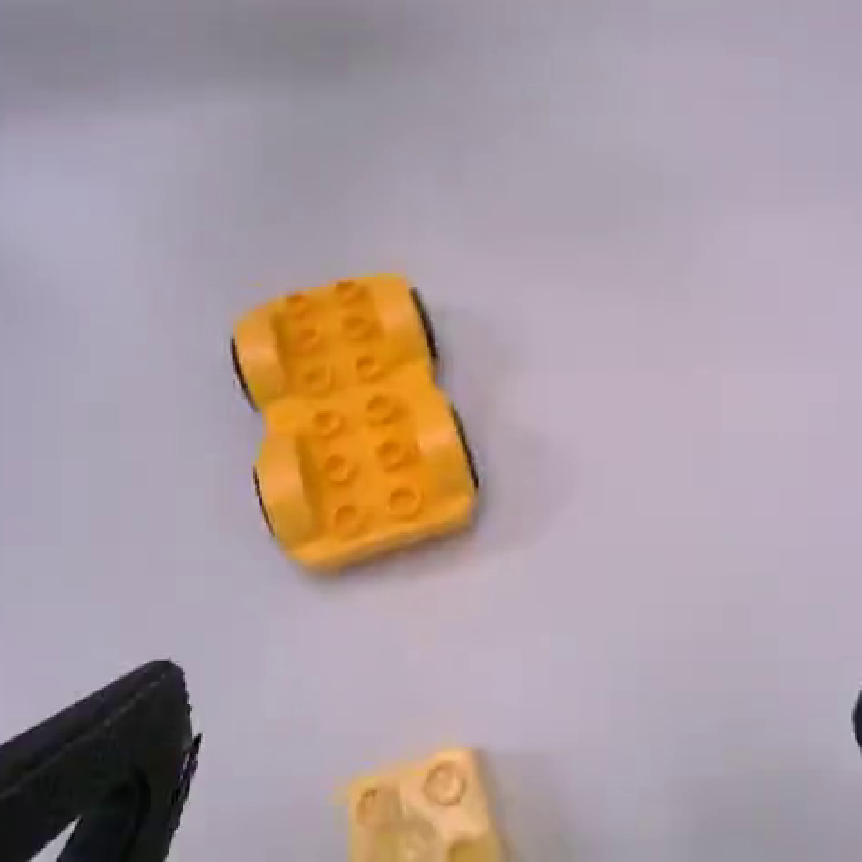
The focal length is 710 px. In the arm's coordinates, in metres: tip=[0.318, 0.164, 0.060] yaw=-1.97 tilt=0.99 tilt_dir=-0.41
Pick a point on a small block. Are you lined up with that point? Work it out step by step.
Small block: pixel (424, 807)
Going straight down, the gripper lands at: (527, 774)
Gap right in the picture ≈ -0.023 m
Gap up in the picture ≈ -0.009 m
Picture right, in the arm's axes = (cos(yaw), sin(yaw)) = (cos(-1.97), sin(-1.97)) = (-0.389, -0.921)
Picture up, in the arm's axes = (-sin(yaw), cos(yaw)) = (0.921, -0.389)
Move = gap right × picture right + gap up × picture up = -0.023 × (-0.389, -0.921) + (-0.009) × (0.921, -0.389) = (0.001, 0.025) m
Target = tip + move = (0.318, 0.164) + (0.001, 0.025) = (0.319, 0.189) m
Length of the move = √(0.001² + 0.025²) = 0.025 m
Lined up (within 0.02 m)? 0.025 ≥ 0.02, so no
